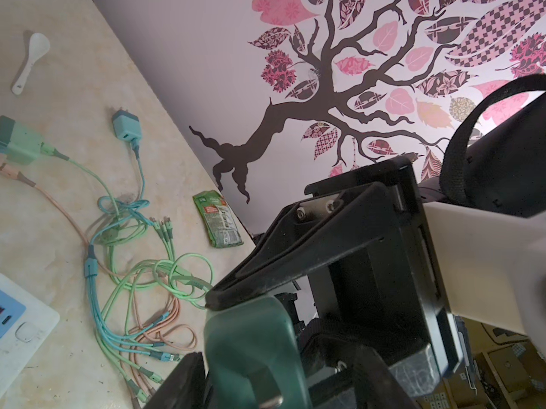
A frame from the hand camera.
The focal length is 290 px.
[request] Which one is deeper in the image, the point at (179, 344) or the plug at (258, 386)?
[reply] It's the point at (179, 344).
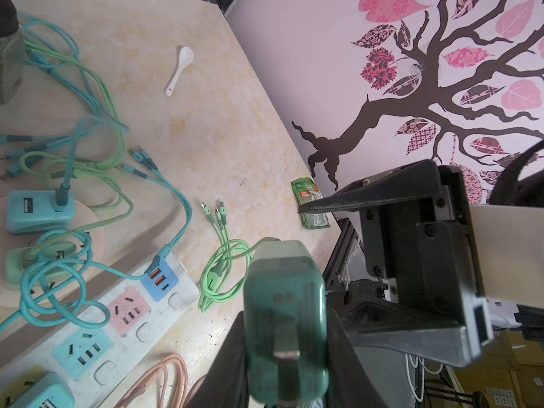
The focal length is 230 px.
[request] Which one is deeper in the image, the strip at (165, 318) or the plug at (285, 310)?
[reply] It's the strip.
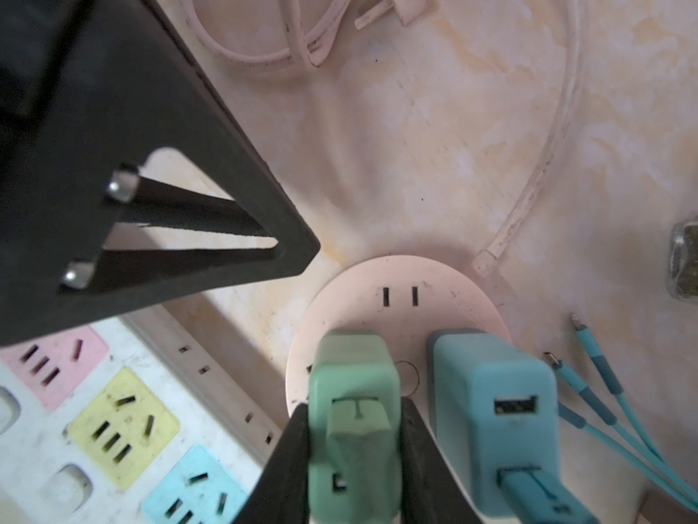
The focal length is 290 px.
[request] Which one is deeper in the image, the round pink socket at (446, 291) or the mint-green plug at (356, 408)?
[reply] It's the round pink socket.
